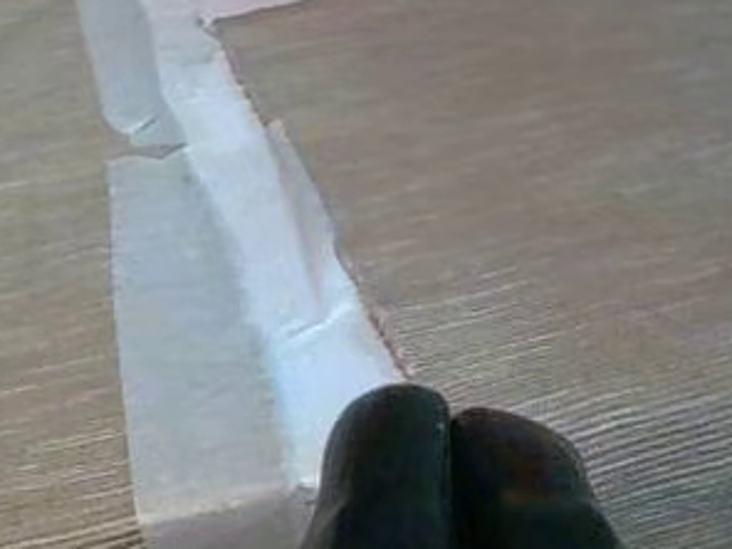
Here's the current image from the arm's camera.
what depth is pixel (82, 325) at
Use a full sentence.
Measured from the camera, pixel (82, 325) is 0.187 metres away.
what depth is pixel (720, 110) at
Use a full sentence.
Measured from the camera, pixel (720, 110) is 0.236 metres away.
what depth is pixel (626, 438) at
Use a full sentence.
Measured from the camera, pixel (626, 438) is 0.151 metres away.
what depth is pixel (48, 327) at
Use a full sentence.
Measured from the camera, pixel (48, 327) is 0.188 metres away.
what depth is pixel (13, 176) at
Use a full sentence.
Measured from the camera, pixel (13, 176) is 0.250 metres away.
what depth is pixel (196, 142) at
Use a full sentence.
Measured from the camera, pixel (196, 142) is 0.257 metres away.
